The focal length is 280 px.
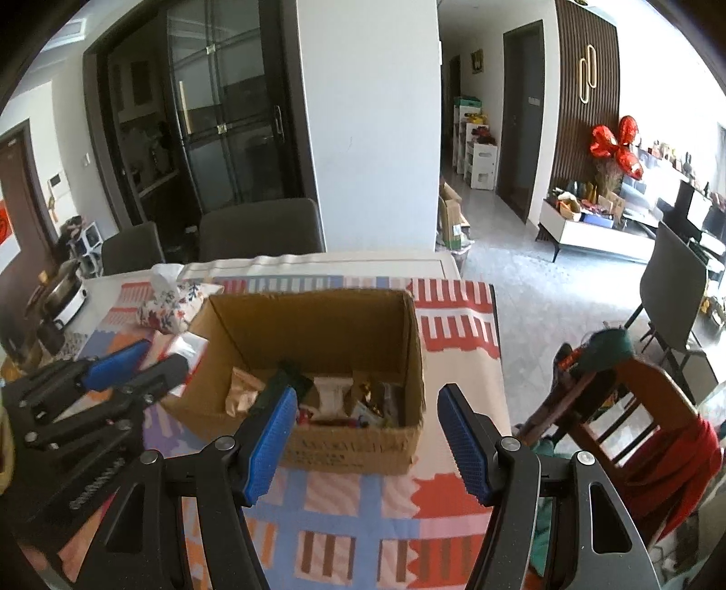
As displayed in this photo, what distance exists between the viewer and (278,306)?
29.6 cm

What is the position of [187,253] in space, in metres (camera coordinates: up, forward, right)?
(0.509, 2.014, -1.544)

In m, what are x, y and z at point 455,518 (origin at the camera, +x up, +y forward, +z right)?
(-0.224, 0.233, 0.096)

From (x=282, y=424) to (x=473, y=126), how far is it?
389.4 centimetres

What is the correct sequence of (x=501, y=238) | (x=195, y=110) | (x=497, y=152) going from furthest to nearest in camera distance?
(x=497, y=152) → (x=501, y=238) → (x=195, y=110)

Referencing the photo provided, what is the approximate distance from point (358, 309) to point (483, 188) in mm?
3499

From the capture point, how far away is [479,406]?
0.336 metres

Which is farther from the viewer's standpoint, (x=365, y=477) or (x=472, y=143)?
(x=472, y=143)

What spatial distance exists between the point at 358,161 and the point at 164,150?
2.664m

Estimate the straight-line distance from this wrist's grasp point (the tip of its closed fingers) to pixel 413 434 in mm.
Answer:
75

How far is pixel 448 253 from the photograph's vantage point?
0.614m

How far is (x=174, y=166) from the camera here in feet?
7.607

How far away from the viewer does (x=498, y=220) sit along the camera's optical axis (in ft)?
7.880

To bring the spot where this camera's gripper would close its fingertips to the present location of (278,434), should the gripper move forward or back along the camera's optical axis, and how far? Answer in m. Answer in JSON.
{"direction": "back", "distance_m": 0.037}

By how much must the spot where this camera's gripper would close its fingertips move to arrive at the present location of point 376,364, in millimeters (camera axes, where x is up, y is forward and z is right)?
(-30, 228, 11)

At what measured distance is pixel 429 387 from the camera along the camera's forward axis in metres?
0.365

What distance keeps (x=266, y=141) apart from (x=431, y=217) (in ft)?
3.123

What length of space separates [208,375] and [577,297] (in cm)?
208.9

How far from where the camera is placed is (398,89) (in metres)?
0.923

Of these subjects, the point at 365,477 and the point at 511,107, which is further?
the point at 511,107

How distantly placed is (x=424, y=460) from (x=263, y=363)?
0.825ft

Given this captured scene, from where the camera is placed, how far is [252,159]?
1.253 meters

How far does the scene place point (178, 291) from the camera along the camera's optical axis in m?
0.458

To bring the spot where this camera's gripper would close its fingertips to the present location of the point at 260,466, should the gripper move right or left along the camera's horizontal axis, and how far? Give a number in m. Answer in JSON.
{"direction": "left", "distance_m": 0.034}

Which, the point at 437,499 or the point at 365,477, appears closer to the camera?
the point at 437,499

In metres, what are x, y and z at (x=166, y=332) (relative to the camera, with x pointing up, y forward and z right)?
(-0.039, 0.448, -0.396)

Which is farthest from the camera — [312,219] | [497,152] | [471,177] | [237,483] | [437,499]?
[471,177]
